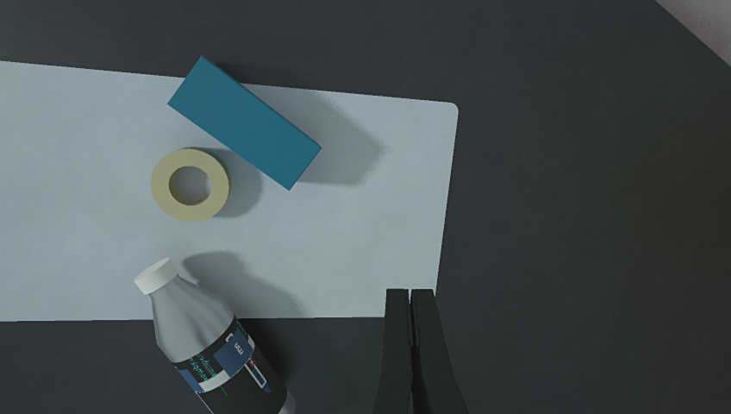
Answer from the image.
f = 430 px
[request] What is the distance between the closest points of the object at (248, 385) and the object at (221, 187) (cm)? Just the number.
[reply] 3.1
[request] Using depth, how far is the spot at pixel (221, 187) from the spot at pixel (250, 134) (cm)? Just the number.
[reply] 5.7
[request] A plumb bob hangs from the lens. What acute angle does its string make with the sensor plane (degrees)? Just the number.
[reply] 73
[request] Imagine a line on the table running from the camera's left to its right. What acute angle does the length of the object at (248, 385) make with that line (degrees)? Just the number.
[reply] 62
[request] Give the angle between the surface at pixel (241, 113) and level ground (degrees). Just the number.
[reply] 0
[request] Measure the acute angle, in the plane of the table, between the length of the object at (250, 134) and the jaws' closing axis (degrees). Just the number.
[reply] 38
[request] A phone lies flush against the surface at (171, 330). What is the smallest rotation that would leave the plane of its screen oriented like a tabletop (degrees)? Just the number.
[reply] 28
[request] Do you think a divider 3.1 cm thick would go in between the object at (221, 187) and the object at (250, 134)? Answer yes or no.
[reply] no
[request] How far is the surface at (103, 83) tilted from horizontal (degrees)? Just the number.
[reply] 0
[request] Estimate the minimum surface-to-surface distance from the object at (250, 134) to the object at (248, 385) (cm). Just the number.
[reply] 10.1
